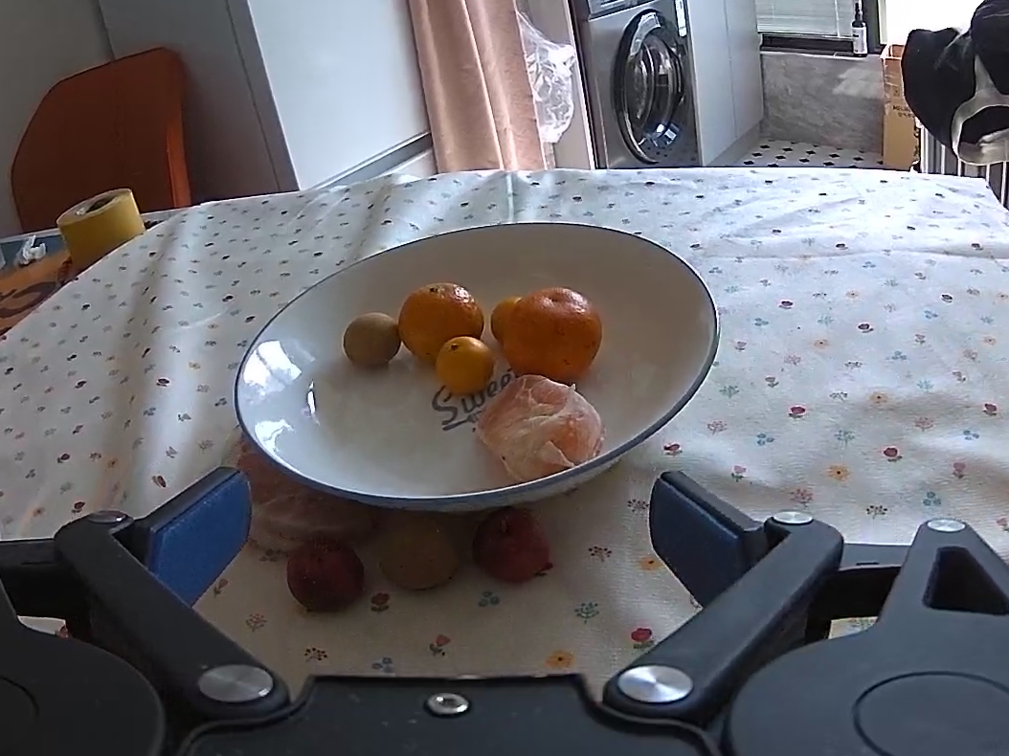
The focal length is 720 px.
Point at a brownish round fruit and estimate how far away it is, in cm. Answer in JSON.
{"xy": [371, 338], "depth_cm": 34.2}
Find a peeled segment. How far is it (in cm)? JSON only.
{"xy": [542, 427], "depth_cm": 24.0}
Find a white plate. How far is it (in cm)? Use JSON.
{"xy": [283, 365], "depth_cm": 33.2}
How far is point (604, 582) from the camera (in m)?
0.22
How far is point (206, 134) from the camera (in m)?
1.21
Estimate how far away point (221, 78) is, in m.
1.12
